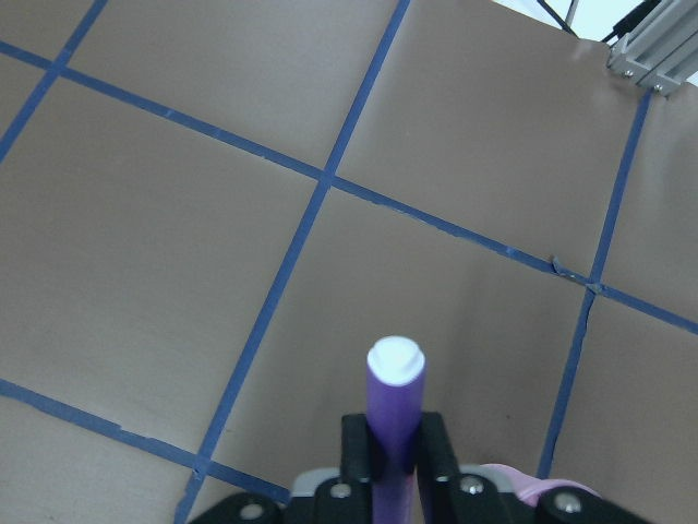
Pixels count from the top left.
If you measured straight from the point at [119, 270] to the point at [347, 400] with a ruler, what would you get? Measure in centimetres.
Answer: 19.9
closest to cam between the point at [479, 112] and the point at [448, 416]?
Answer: point at [448, 416]
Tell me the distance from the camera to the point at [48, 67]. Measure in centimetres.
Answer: 41.5
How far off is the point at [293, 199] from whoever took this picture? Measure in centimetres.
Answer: 41.6
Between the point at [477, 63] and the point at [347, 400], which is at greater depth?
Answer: point at [477, 63]
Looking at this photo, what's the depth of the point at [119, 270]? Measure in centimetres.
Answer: 38.4
